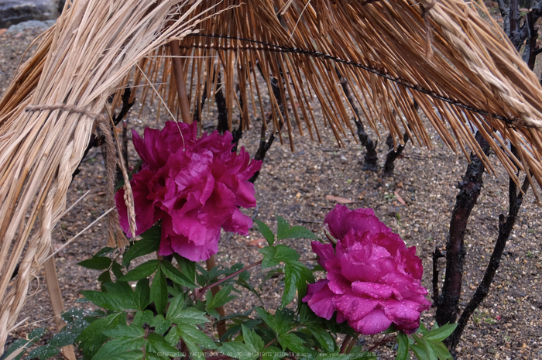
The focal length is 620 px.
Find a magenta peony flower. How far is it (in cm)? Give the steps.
Pixel: (190, 188)
Edge pixels: (156, 129), (217, 250)
Span in pixels = sqrt((217 - 156)**2 + (250 - 129)**2) = 136 px
Actual span ~ 16.4 cm
Depth = focal length * actual span / span in pixels = 620 * 16.4 / 136 = 74.8 cm
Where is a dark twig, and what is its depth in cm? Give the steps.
Pixel: (494, 260)
Edge pixels: (454, 348), (526, 176)
Span in pixels = sqrt((526 - 454)**2 + (348 - 176)**2) = 186 px
Actual span ~ 32.9 cm
Depth = focal length * actual span / span in pixels = 620 * 32.9 / 186 = 109.7 cm
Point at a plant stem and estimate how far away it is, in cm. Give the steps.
Pixel: (214, 292)
Edge pixels: (210, 255), (221, 337)
Span in pixels = sqrt((221 - 210)**2 + (337 - 255)**2) = 83 px
Actual span ~ 12.9 cm
Depth = focal length * actual span / span in pixels = 620 * 12.9 / 83 = 96.4 cm
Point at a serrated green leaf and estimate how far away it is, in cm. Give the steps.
Pixel: (105, 300)
Edge pixels: (80, 292), (125, 307)
Span in pixels = sqrt((125 - 80)**2 + (307 - 292)**2) = 47 px
Actual span ~ 5.9 cm
Depth = focal length * actual span / span in pixels = 620 * 5.9 / 47 = 77.8 cm
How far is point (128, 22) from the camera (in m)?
0.68
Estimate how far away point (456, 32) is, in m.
0.64
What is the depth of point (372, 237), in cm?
76.5
